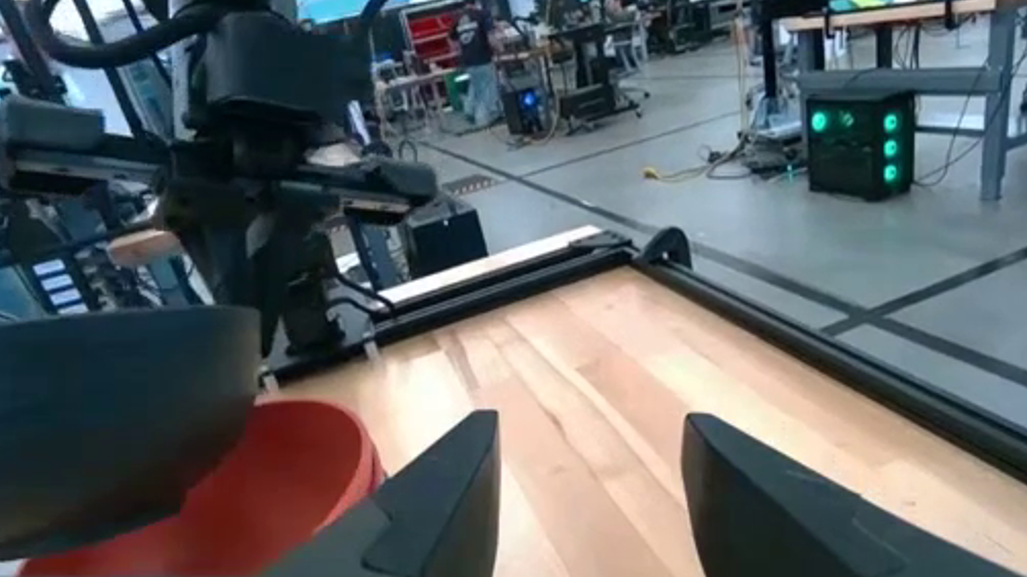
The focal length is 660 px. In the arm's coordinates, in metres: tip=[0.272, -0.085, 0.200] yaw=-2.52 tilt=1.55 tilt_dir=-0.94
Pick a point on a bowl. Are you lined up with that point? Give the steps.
Bowl: at (64, 418)
Going straight down, the gripper lands: below the image
Gap right in the image ~ -0.162 m
Gap up in the image ~ 0.080 m
Image right, in the arm's axes = (cos(yaw), sin(yaw)) = (cos(-2.52), sin(-2.52)) = (-0.813, -0.582)
Image up, in the arm's axes = (-sin(yaw), cos(yaw)) = (0.582, -0.813)
Move = gap right * image right + gap up * image up = -0.162 * (-0.813, -0.582) + 0.080 * (0.582, -0.813) = (0.178, 0.029) m
Target = tip + move = (0.272, -0.085) + (0.178, 0.029) = (0.450, -0.056) m
Distance to move = sqrt(0.178**2 + 0.029**2) = 0.180 m
Lined up (within 0.02 m)? 0.180 >= 0.02, so no
